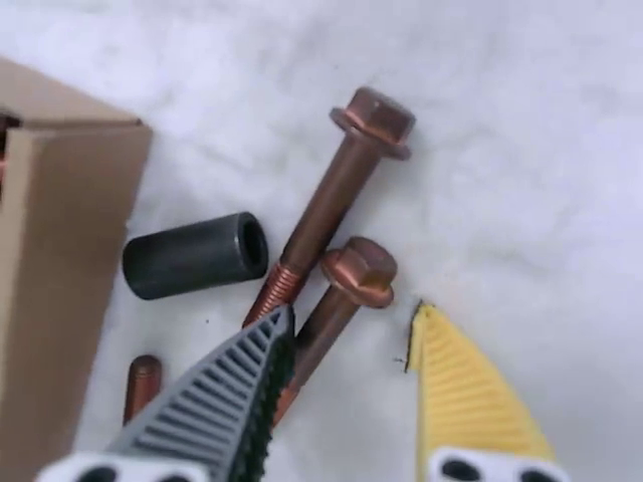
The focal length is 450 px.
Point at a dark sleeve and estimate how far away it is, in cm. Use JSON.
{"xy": [192, 256], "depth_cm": 12.1}
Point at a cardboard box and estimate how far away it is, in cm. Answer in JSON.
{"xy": [50, 252], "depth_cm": 10.7}
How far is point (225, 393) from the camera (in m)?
0.094
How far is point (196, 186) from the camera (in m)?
0.131
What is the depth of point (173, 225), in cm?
13.6
